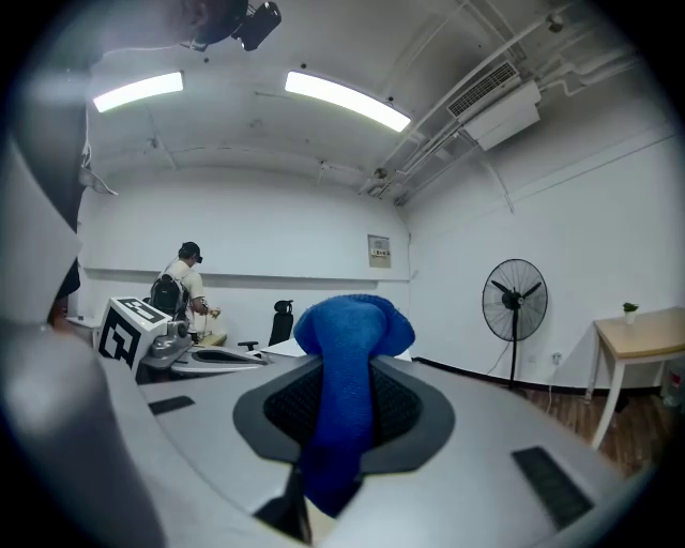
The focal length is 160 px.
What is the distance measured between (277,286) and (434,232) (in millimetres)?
2473

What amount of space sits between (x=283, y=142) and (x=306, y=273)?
1.832 metres

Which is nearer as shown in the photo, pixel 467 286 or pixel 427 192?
pixel 467 286

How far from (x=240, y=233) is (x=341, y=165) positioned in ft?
5.441

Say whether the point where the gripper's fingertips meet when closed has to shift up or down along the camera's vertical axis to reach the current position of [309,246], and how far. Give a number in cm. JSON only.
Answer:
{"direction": "up", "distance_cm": 43.3}

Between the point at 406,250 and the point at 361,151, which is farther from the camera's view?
the point at 406,250

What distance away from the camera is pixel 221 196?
1749 millimetres

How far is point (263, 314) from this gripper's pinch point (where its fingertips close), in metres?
2.134

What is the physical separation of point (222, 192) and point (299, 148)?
1222mm

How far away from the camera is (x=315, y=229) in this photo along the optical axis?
7.337 feet

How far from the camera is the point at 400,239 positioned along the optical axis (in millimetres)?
2851

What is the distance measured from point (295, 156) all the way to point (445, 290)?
2.808 m

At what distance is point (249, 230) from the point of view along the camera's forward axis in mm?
1869

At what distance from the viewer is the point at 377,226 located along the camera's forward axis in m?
2.687

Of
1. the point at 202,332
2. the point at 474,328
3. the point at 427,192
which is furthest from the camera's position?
the point at 427,192

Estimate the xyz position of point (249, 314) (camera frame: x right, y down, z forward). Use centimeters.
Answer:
(-121.9, 50.6, 183.9)

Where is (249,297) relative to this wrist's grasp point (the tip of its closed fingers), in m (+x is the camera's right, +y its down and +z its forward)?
(-1.214, 0.236, 1.755)

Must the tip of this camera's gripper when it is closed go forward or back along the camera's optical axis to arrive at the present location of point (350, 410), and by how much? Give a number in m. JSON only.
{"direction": "back", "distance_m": 0.032}

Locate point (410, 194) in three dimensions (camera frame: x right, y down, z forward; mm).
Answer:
(1204, -1500, 2723)

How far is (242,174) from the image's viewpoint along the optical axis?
1.895 m

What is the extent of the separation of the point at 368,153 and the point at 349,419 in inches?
109.66

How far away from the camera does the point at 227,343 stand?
1679mm

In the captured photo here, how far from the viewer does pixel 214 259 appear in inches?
65.04

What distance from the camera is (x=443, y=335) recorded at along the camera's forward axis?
2.099m

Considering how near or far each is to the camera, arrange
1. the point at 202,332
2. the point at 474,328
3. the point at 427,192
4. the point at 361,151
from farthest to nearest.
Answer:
1. the point at 427,192
2. the point at 361,151
3. the point at 474,328
4. the point at 202,332

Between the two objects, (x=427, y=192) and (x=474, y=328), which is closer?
(x=474, y=328)

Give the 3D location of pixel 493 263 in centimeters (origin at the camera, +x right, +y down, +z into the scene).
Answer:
(176.9, -12.5, 153.0)
